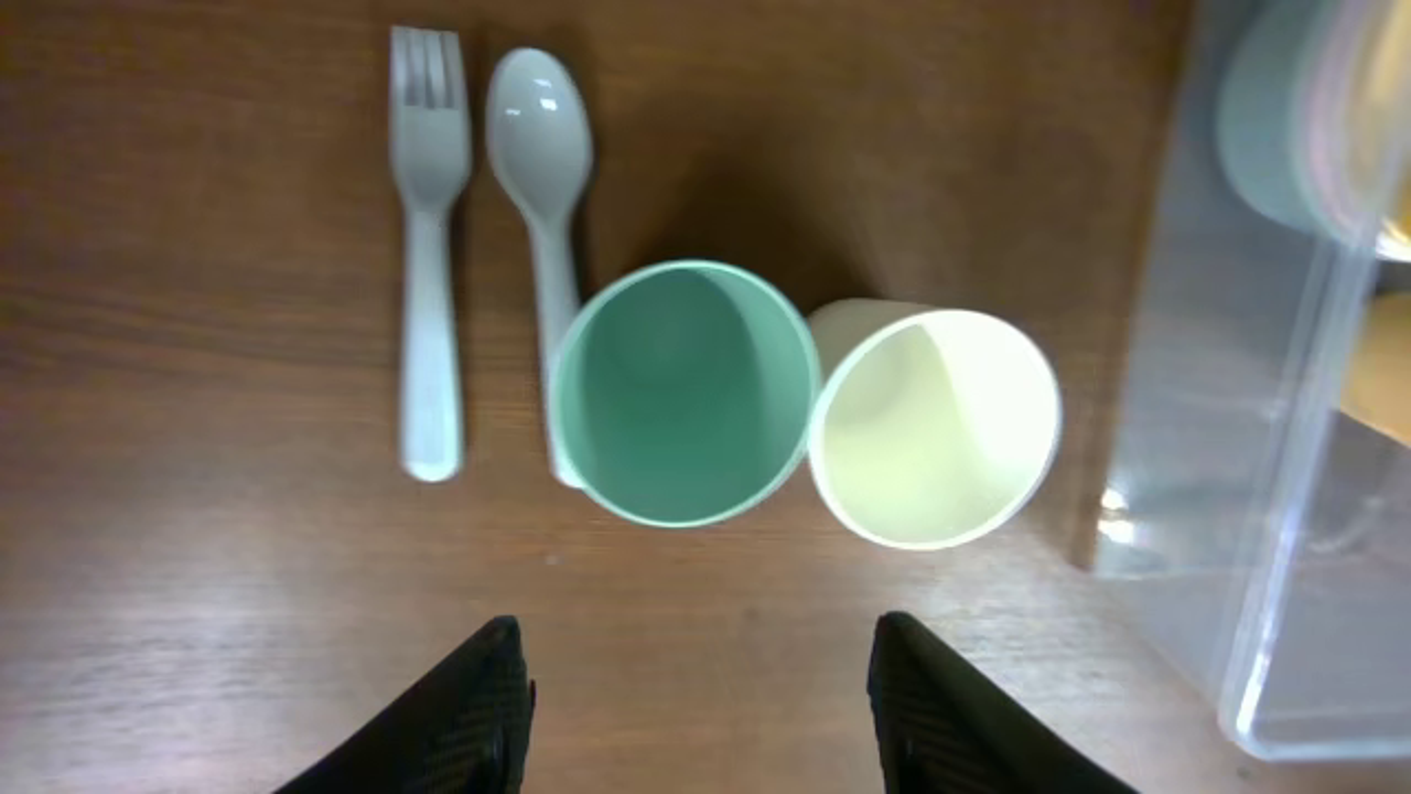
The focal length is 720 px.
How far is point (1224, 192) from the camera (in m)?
0.291
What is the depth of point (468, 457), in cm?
28.5
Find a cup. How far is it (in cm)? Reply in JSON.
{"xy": [938, 415], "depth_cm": 25.9}
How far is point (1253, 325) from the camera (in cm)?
29.8
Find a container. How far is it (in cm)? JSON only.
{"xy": [1251, 554], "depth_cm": 23.3}
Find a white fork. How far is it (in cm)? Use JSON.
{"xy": [428, 135], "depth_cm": 24.3}
